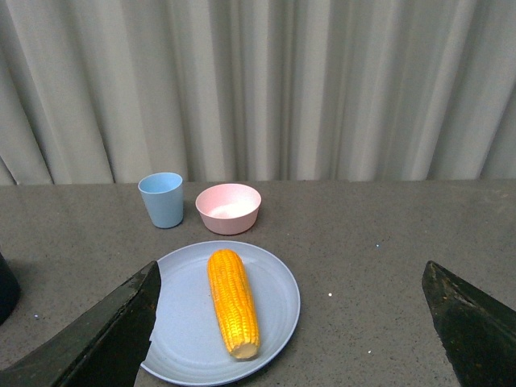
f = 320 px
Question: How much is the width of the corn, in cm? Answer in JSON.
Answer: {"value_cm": 4.6}

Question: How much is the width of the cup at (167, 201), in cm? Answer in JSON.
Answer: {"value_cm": 6.9}

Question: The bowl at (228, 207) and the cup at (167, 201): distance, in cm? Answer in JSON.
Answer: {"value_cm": 12.9}

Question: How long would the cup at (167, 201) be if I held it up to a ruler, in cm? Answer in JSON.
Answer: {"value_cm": 10.5}

